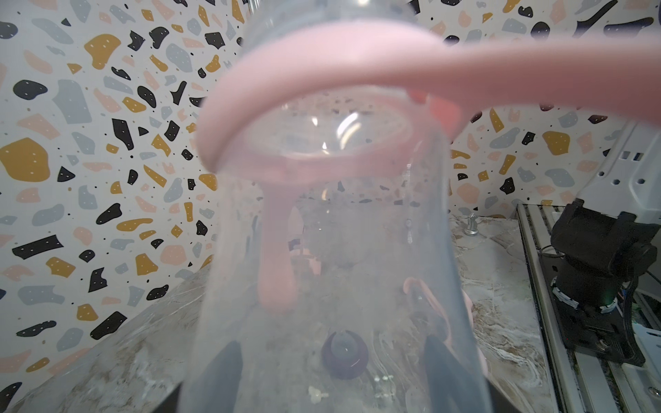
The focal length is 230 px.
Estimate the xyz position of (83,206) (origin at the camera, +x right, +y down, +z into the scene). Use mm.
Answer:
(-466, -16, 442)

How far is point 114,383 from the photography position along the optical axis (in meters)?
0.377

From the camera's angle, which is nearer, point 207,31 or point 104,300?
point 104,300

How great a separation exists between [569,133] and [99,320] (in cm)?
110.8

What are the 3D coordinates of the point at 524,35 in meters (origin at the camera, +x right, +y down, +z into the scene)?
(0.430, -0.366, 0.501)

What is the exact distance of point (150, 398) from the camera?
0.348m

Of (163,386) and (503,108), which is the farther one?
(503,108)

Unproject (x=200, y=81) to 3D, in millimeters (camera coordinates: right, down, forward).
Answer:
(-333, -330, 607)

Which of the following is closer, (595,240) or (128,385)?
(595,240)

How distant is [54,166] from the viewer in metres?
0.406

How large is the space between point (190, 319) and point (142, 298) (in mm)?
168

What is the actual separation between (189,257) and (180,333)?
0.751ft

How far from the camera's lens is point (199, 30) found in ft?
1.943

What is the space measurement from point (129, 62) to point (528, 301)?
0.875 meters

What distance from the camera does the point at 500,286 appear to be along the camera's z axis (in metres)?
0.424

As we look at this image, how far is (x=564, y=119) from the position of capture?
529mm

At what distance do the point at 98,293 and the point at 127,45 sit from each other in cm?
48.3

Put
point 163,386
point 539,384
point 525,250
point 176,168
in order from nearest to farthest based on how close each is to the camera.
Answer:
point 539,384 → point 163,386 → point 525,250 → point 176,168

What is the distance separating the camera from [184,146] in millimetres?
587

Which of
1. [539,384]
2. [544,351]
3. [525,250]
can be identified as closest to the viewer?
[539,384]

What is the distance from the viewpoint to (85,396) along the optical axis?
0.367 meters

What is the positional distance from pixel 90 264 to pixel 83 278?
0.091 ft

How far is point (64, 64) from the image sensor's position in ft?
1.334
